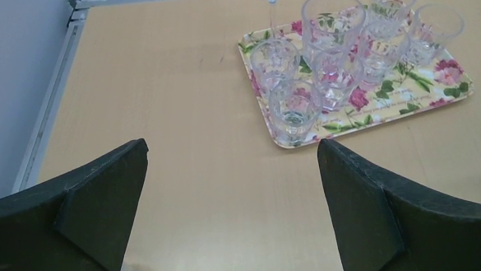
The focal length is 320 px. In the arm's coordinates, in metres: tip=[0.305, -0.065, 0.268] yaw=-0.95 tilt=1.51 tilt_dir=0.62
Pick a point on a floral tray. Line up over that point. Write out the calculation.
Floral tray: pixel (411, 91)
Spot straight below the gripper: (253, 257)
Error right in the picture ~ 0.231 m
Error up in the picture ~ 0.212 m
Picture right, in the arm's axes = (cos(yaw), sin(yaw)) = (cos(-0.95), sin(-0.95)) = (0.582, -0.813)
Picture up, in the arm's axes = (-sin(yaw), cos(yaw)) = (0.813, 0.582)
Move = error right * picture right + error up * picture up = 0.231 * (0.582, -0.813) + 0.212 * (0.813, 0.582) = (0.307, -0.064) m
Target = tip + move = (0.305, -0.065) + (0.307, -0.064) = (0.612, -0.129) m
Length of the move = sqrt(0.307**2 + (-0.064)**2) = 0.314 m
Lined up before the move (within 0.02 m)? 0.314 >= 0.02, so no
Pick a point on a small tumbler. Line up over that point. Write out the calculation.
Small tumbler: pixel (274, 59)
Spot straight below the gripper: (253, 257)
Error right in the picture ~ 0.039 m
Error up in the picture ~ 0.281 m
Picture right, in the arm's axes = (cos(yaw), sin(yaw)) = (cos(-0.95), sin(-0.95)) = (0.582, -0.813)
Picture up, in the arm's axes = (-sin(yaw), cos(yaw)) = (0.813, 0.582)
Move = error right * picture right + error up * picture up = 0.039 * (0.582, -0.813) + 0.281 * (0.813, 0.582) = (0.251, 0.132) m
Target = tip + move = (0.305, -0.065) + (0.251, 0.132) = (0.556, 0.067) m
Length of the move = sqrt(0.251**2 + 0.132**2) = 0.284 m
Lined up before the move (within 0.02 m)? 0.284 >= 0.02, so no
